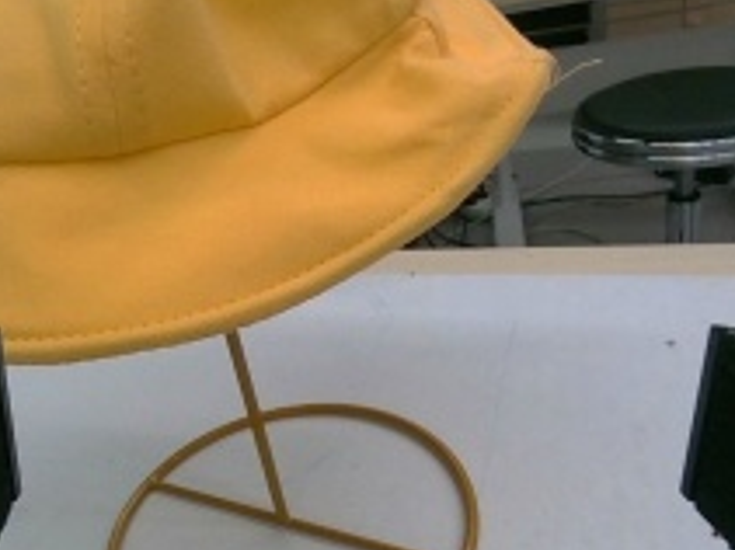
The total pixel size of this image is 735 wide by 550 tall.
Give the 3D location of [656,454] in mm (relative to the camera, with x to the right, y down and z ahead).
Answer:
(119, 75, 328)

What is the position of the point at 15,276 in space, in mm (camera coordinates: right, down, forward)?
(-75, 0, 154)

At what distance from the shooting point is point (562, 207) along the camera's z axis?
2.06 meters

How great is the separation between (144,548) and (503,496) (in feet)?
0.51

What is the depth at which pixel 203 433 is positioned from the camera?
38.0 cm

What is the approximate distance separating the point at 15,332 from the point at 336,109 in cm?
8.8

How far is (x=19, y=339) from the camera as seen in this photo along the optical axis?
0.15 metres

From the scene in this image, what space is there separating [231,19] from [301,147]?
0.03 metres

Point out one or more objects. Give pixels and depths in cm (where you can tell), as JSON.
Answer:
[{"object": "thin gold wire stand", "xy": [290, 544]}, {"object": "yellow bucket hat", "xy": [141, 113], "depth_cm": 16.3}]

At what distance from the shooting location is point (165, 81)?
16.2 centimetres

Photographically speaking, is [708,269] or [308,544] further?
[708,269]

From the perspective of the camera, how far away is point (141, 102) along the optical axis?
16.2 centimetres

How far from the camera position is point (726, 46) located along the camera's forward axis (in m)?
1.77

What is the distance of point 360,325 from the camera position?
45.5cm

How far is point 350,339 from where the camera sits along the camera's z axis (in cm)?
44.3

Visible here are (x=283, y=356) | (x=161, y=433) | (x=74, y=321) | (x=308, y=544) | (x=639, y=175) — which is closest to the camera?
(x=74, y=321)

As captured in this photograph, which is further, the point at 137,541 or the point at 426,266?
the point at 426,266

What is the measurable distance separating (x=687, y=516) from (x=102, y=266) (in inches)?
9.59
